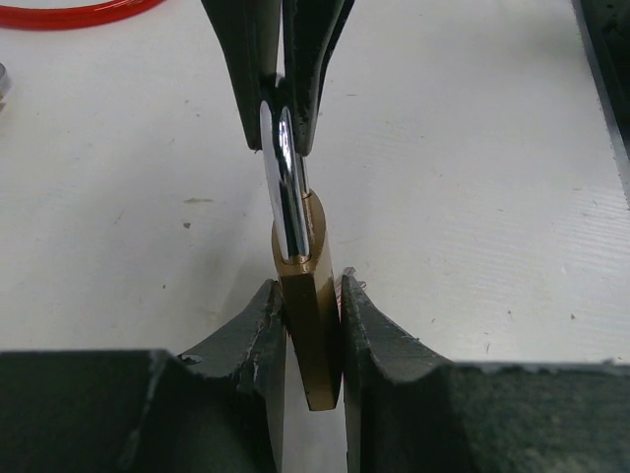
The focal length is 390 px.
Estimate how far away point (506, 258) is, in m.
0.19
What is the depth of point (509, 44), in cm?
30.1
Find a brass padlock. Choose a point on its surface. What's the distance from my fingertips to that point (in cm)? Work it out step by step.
Where the fingertips would meet: at (315, 287), depth ≈ 14.9 cm
Brass padlock: at (300, 250), depth ≈ 10.0 cm
Ahead = object depth - fingertip depth = 10.0 - 14.9 = -4.9 cm
Right of the fingertips ≈ -0.4 cm
Down from the fingertips ≈ -1.5 cm
Total distance = √(ahead² + right² + down²) = √((-4.9)² + (-0.4)² + (-1.5)²) = 5.1 cm
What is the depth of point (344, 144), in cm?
23.4
